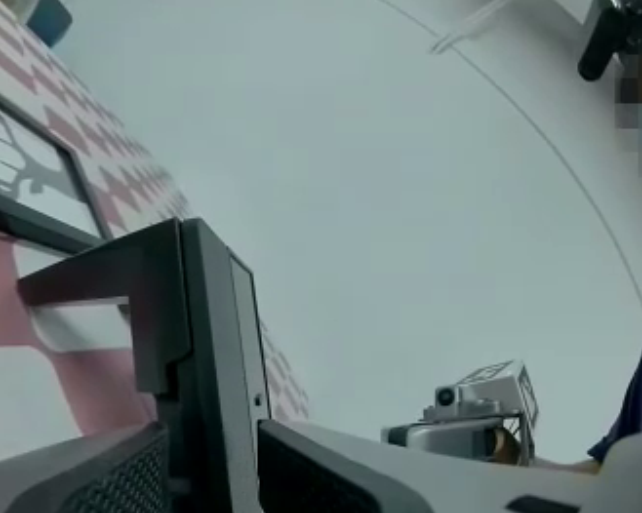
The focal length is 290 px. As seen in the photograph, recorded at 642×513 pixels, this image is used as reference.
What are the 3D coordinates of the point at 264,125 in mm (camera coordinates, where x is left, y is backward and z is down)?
(197, -1103, -516)

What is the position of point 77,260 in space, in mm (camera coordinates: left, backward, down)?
(101, -95, 0)

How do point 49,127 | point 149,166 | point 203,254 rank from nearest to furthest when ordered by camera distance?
point 203,254 → point 49,127 → point 149,166

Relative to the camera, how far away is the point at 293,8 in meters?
1.27

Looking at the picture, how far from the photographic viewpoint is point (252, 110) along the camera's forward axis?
1.12 m

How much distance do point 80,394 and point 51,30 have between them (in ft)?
5.90

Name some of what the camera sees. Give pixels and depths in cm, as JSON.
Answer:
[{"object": "telephone handset", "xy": [215, 420], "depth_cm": 8.8}]

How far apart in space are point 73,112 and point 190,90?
97.0cm

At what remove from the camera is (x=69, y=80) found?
1.347 ft

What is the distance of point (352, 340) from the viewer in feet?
3.11

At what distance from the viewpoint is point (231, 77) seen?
115.8 cm

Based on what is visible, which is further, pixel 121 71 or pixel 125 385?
pixel 121 71

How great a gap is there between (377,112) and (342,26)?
529mm

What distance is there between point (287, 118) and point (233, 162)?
11.08 inches

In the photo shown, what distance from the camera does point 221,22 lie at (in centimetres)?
124.5

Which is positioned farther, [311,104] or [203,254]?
[311,104]

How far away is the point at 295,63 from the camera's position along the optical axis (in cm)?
118.0

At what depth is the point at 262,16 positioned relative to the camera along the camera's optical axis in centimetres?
125.5
